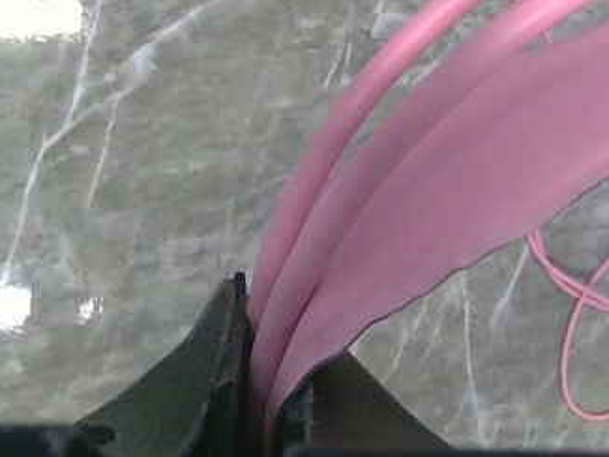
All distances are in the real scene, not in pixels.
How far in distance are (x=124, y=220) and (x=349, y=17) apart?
165 millimetres

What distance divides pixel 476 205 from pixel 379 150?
0.02m

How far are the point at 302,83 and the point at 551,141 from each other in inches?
12.69

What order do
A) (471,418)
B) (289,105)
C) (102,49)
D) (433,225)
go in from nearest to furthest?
(433,225) < (102,49) < (289,105) < (471,418)

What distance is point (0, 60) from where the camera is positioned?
360 mm

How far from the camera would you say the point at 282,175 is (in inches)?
16.06

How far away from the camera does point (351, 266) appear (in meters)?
0.10

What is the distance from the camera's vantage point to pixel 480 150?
96 millimetres

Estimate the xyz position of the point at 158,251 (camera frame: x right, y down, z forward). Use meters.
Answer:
(-0.079, 0.012, 0.397)

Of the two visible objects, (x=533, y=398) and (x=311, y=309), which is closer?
(x=311, y=309)

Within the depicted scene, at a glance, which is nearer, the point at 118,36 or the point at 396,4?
the point at 118,36

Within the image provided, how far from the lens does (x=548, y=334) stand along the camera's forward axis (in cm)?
47.4

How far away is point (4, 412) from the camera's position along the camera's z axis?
388 millimetres

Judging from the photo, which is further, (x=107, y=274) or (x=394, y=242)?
(x=107, y=274)

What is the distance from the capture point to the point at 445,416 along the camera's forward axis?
0.46 metres

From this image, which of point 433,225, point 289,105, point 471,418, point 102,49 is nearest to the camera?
point 433,225

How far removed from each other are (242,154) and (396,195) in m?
0.31

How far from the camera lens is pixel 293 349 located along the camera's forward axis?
10.1 cm

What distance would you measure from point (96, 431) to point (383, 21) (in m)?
0.37

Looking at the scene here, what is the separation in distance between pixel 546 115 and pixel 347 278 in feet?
0.11

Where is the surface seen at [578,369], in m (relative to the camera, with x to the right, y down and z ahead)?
(0.181, 0.093, 0.485)

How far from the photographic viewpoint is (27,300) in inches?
15.04

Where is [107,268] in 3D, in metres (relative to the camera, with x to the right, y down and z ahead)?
(-0.104, 0.021, 0.391)
